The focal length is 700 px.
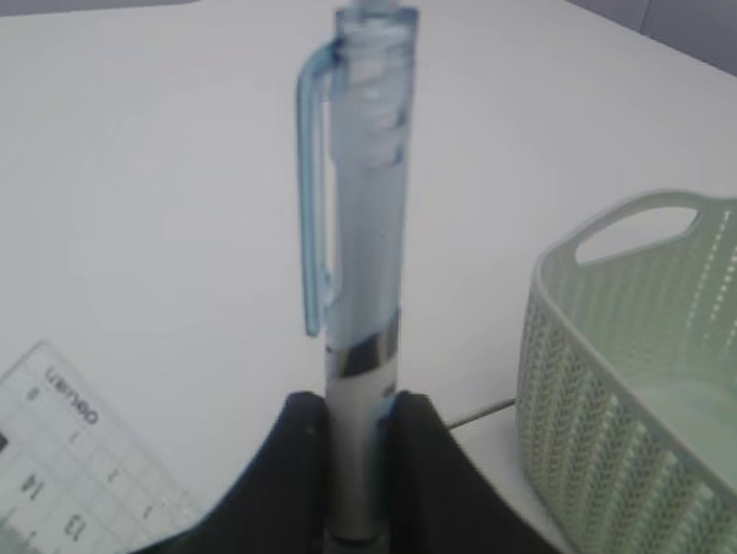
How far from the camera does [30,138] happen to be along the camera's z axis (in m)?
0.473

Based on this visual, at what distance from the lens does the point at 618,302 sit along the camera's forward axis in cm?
30.2

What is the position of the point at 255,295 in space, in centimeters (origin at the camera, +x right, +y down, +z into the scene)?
(-5.9, 1.0, 36.2)

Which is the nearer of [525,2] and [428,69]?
[428,69]

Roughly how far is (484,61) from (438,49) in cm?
4.9

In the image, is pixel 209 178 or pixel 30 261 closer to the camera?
pixel 30 261

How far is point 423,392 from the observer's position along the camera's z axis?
0.321m

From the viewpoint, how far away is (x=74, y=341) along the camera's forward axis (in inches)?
12.74

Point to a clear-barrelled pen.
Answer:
(359, 312)

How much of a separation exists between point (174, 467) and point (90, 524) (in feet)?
0.524

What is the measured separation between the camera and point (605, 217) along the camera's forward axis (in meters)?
0.272

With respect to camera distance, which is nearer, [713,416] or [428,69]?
[713,416]

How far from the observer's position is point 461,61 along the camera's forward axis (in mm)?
667

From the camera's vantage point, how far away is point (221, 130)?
510 millimetres

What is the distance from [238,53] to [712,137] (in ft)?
1.345

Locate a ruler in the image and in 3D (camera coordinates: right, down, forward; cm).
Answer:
(47,479), at (-5.3, 3.3, 11.6)

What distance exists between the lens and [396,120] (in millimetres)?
94

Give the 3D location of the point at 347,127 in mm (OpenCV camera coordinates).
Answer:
(-3, -20, 94)

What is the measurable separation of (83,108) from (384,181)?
48.6 cm
